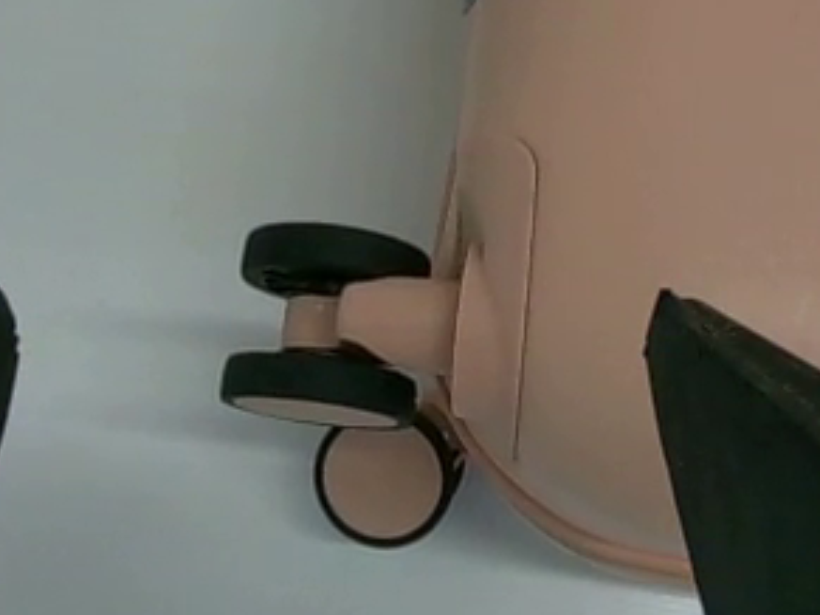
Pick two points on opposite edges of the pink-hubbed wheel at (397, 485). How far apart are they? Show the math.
Actual span ≈ 5.6 cm
Endpoints: (318, 494), (461, 478)
Span in pixels = sqrt((461 - 318)^2 + (494 - 478)^2) = 144 px
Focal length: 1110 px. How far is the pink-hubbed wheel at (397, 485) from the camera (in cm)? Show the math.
Distance = focal length * actual span / span in pixels = 1110 * 5.6 / 144 = 43.2 cm
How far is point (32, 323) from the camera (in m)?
0.521
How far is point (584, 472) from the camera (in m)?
0.257
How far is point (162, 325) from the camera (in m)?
0.512
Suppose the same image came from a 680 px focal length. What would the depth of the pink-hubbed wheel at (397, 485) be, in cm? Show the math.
Distance = focal length * actual span / span in pixels = 680 * 5.6 / 144 = 26.4 cm
